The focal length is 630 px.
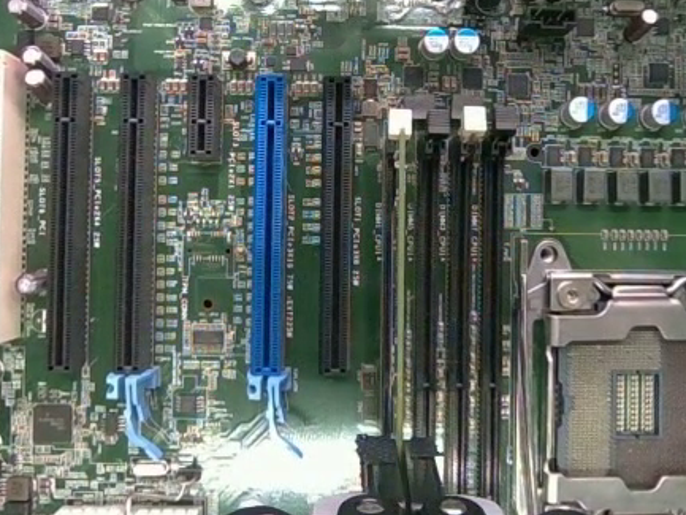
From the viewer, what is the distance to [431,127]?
0.18 meters

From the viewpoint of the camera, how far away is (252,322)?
193 mm

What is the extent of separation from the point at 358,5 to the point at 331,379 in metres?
0.12

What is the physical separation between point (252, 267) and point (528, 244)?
87 millimetres

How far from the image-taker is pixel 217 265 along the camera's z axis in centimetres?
19.8

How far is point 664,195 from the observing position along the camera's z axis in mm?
192

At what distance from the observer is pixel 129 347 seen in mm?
195

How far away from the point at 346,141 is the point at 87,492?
0.445ft

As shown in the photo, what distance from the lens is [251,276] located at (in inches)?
7.80

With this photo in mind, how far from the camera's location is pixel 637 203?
0.638 ft

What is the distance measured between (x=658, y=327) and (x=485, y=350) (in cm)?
5.4

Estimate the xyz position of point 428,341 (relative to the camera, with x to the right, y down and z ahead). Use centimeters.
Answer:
(2.7, 2.6, 19.7)

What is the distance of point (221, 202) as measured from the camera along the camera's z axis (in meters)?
0.20

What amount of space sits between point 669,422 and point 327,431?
4.28 inches

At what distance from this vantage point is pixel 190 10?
0.20 metres

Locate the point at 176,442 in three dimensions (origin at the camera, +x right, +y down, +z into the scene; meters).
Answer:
(-0.052, 0.058, 0.200)

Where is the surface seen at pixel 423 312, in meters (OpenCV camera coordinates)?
(0.025, 0.017, 0.197)

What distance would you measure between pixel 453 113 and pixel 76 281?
0.412ft
